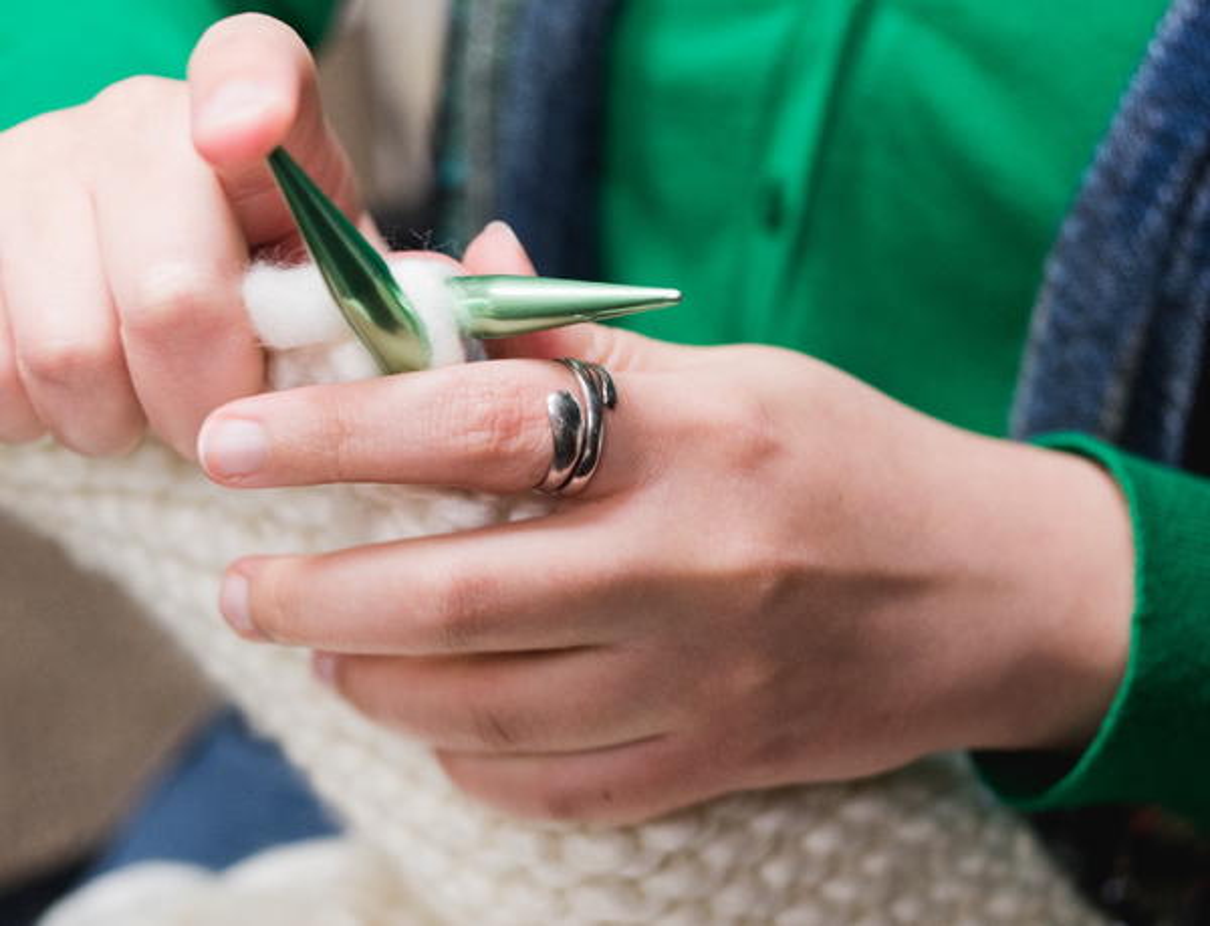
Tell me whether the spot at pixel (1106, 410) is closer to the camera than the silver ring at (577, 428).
no
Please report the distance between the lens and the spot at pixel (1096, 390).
around 38.4 cm
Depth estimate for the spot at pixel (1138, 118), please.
around 35.0 cm
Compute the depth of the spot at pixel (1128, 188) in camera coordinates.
around 35.7 cm
